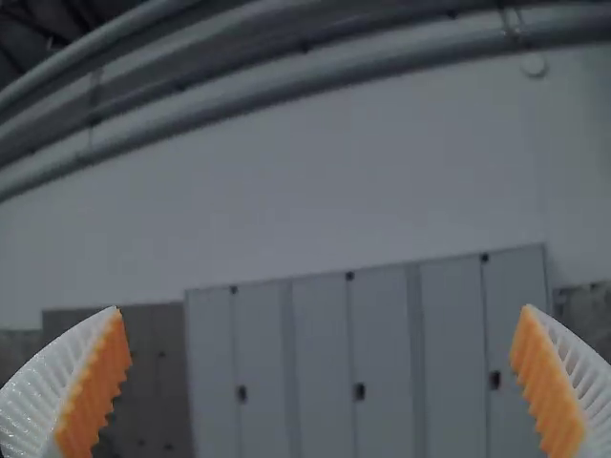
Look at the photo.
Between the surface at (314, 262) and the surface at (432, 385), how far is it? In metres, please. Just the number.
1.50
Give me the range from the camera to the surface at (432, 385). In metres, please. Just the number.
3.46
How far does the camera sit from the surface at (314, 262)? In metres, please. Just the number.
4.42
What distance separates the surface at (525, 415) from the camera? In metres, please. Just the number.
3.15
